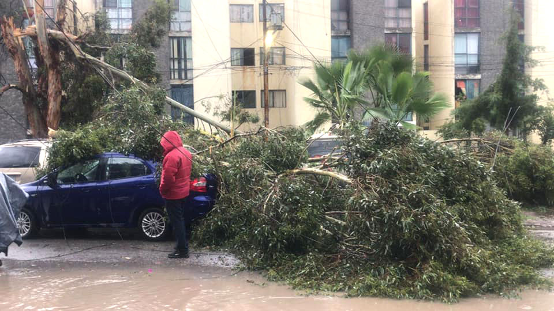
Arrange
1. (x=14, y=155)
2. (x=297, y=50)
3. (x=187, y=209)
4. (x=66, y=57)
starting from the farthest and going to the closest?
(x=297, y=50) → (x=66, y=57) → (x=14, y=155) → (x=187, y=209)

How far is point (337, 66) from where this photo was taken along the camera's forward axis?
14.2m

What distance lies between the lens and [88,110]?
53.4 ft

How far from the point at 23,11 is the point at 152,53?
6206 millimetres

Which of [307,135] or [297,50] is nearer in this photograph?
[307,135]

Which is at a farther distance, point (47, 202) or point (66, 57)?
point (66, 57)

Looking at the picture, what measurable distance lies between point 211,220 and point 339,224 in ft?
7.11

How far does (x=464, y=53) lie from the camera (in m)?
36.3

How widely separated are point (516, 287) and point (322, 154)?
597 centimetres

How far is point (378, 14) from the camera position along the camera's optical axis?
115 ft

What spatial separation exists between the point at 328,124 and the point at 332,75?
82.0 inches

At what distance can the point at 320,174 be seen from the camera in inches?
311

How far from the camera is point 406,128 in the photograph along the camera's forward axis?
7.41m

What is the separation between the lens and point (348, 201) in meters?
6.52

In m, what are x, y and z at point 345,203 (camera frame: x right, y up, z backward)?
(0.94, -0.65, -7.18)

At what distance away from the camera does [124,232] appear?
392 inches

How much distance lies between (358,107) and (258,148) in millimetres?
6811

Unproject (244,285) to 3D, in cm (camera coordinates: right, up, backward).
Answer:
(-40, -161, -652)

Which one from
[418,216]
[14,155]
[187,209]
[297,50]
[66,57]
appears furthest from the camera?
[297,50]

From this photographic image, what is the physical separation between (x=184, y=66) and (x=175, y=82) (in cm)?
114

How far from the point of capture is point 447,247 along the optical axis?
5922 millimetres

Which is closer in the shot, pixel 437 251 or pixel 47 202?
pixel 437 251

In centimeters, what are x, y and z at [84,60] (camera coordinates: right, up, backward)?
(-454, 225, -1246)
